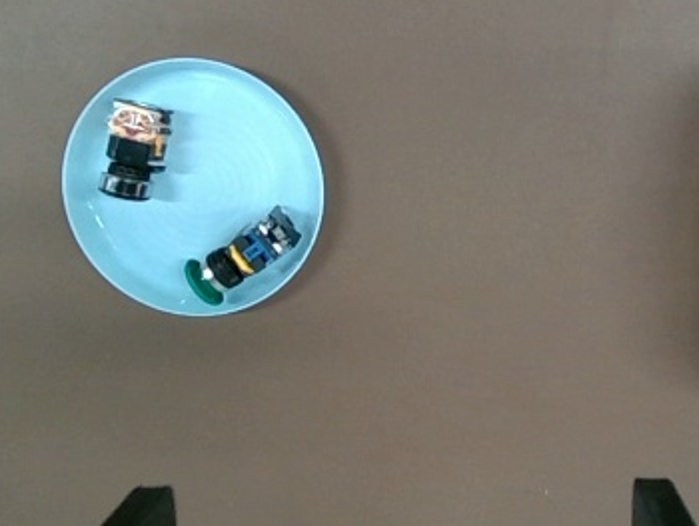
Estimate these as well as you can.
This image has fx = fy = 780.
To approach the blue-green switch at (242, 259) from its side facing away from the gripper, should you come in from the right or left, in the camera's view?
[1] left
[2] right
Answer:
1
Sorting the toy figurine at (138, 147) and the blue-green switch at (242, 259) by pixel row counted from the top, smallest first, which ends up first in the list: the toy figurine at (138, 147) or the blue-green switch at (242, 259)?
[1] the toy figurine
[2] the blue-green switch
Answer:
1
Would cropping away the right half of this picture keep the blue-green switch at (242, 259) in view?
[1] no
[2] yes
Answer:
2
